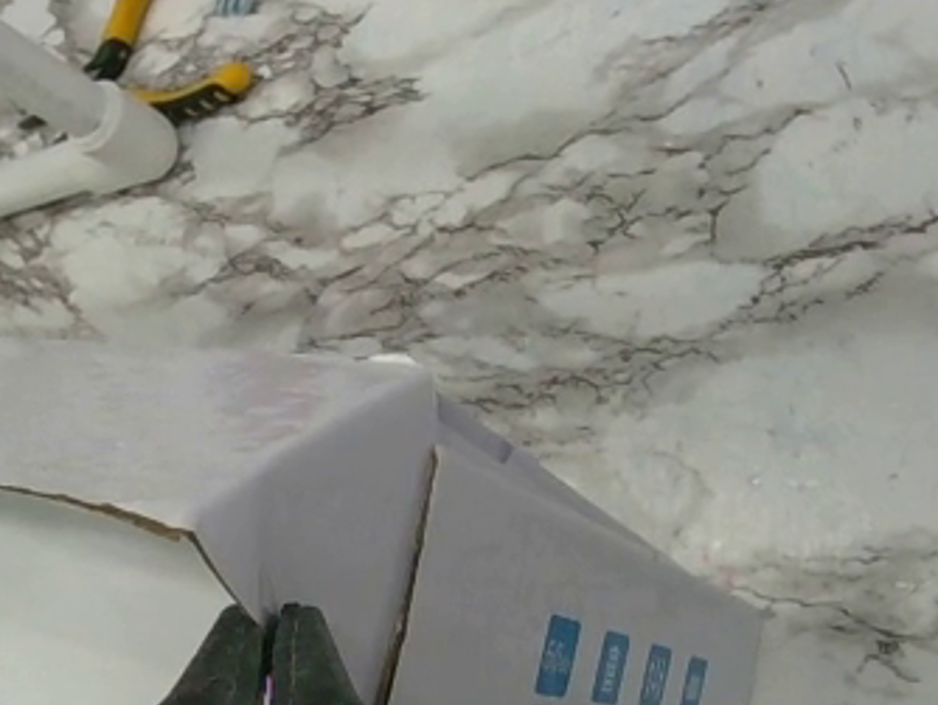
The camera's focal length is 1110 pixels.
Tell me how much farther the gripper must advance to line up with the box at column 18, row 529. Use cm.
4.6
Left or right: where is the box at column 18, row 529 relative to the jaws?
left
